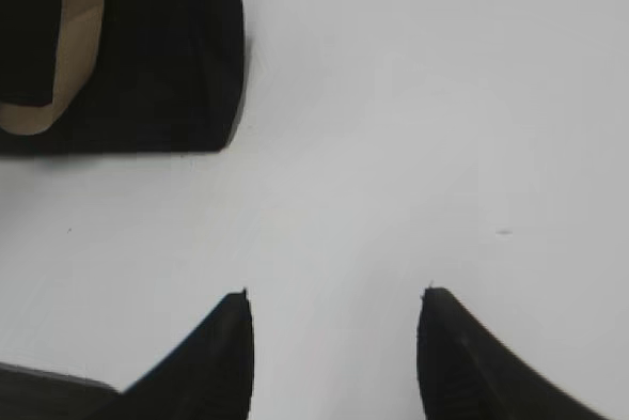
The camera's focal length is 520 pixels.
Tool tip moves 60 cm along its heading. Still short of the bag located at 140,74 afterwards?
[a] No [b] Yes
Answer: [a]
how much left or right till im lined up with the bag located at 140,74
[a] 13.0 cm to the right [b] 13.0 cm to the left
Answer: [b]
